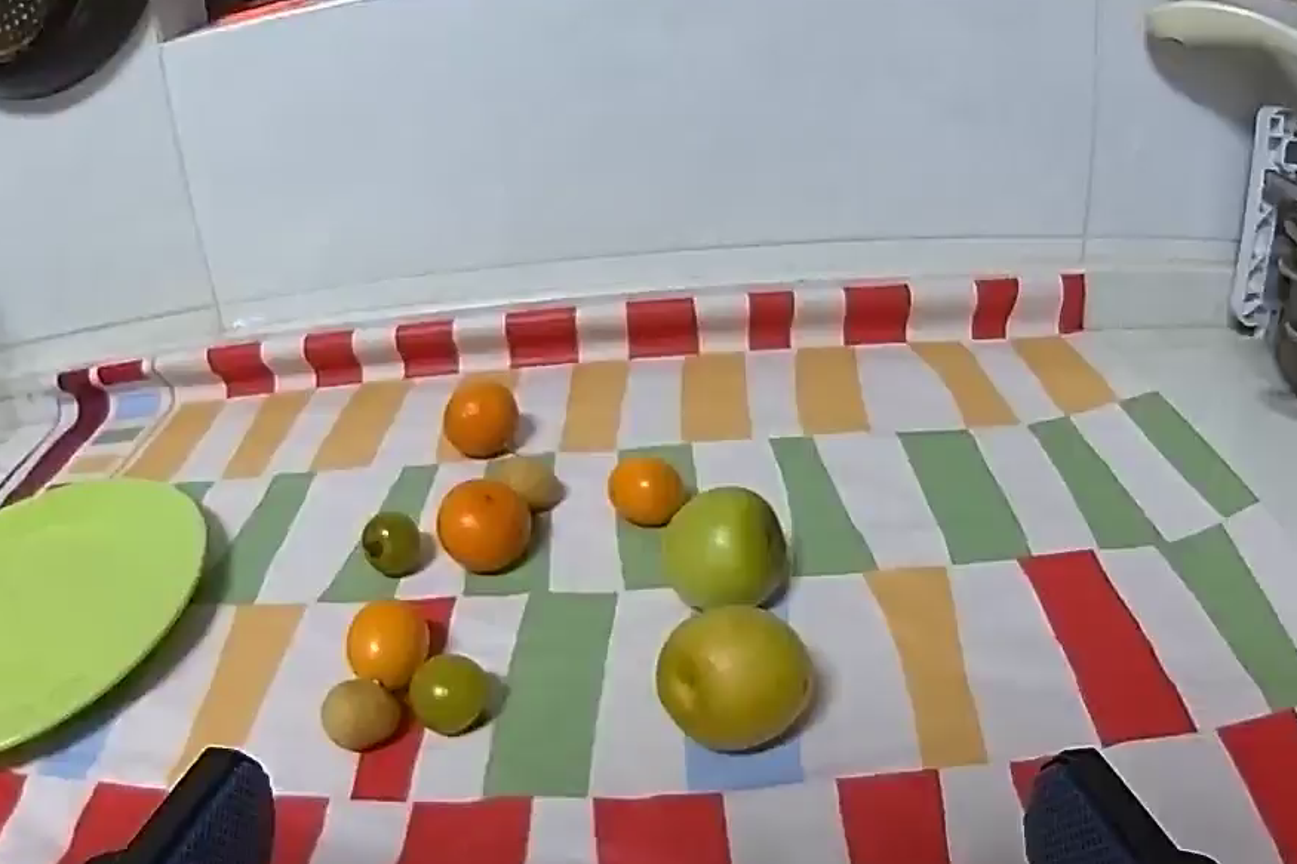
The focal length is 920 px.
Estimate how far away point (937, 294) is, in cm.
54.8
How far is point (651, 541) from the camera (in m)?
0.409
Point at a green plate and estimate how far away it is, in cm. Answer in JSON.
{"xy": [48, 602], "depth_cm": 39.1}
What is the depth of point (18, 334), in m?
0.575
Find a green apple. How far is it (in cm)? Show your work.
Position in the image: (731, 676)
Edge pixels: (687, 618), (779, 734)
Span in pixels = sqrt((779 - 687)^2 + (734 - 618)^2) = 148 px
Physical span ≈ 4.8 cm
Depth = focal length * physical span / span in pixels = 920 * 4.8 / 148 = 29.8 cm
